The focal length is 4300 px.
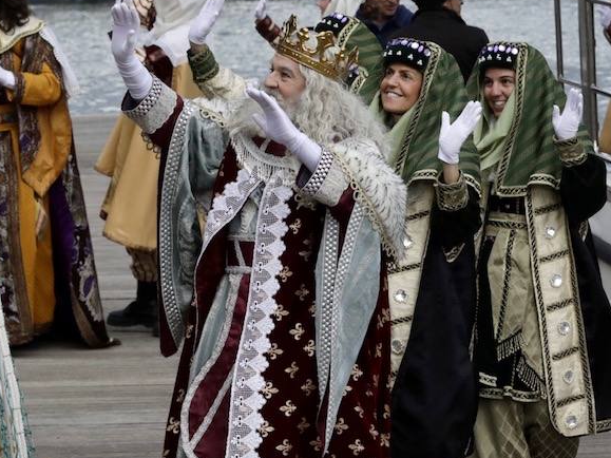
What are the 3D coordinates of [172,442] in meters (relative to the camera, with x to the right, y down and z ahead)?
(-0.30, 0.47, 9.55)

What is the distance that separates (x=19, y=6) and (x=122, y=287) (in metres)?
3.77

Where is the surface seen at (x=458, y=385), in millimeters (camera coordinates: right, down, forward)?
(380, 389, 10671)

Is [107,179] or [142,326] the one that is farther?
[107,179]

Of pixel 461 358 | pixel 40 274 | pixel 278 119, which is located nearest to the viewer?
pixel 278 119

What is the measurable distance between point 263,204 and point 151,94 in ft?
1.53

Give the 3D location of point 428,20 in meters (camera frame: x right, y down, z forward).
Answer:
(0.44, -0.74, 15.21)

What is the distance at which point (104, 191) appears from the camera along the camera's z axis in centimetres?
2489

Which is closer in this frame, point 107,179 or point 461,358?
point 461,358

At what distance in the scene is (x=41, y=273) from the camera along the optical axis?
651 inches

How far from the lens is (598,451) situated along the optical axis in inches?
552

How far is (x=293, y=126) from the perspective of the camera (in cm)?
919

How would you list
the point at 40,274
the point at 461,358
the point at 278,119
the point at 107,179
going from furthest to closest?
the point at 107,179, the point at 40,274, the point at 461,358, the point at 278,119

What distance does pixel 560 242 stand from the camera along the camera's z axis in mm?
11290

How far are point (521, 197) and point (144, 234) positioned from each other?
563 centimetres

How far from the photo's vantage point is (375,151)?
9.51 m

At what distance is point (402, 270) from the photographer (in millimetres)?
10780

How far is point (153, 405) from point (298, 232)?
19.1 feet

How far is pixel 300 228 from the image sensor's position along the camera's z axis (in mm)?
9446

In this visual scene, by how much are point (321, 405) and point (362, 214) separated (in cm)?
43

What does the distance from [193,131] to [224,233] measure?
39cm

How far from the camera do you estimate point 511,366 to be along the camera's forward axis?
11.2 meters

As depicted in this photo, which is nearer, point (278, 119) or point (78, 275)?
point (278, 119)
